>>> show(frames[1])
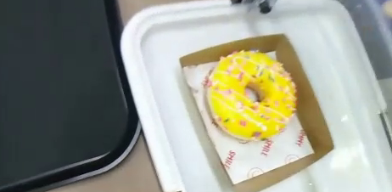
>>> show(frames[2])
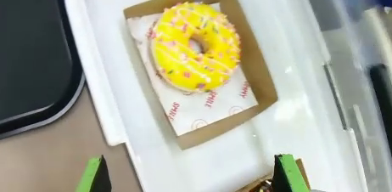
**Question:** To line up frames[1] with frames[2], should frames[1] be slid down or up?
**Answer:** Up

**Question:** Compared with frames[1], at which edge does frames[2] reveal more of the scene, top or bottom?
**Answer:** Bottom

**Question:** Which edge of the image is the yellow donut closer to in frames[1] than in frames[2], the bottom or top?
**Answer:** Bottom

